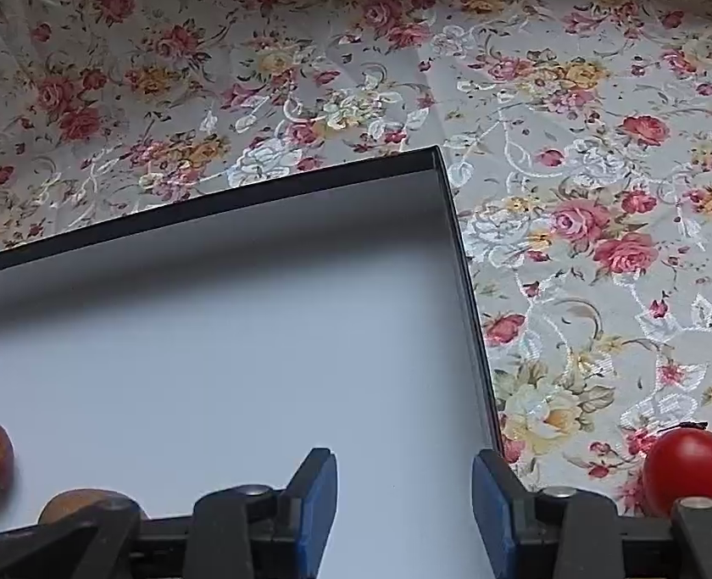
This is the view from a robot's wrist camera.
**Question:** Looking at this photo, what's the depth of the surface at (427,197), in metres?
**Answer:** 0.280m

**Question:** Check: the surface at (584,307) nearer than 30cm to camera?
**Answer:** yes

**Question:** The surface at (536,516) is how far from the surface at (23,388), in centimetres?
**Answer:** 28.9cm

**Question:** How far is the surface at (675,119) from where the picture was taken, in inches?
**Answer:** 11.9in

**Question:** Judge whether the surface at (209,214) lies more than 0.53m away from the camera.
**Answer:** no

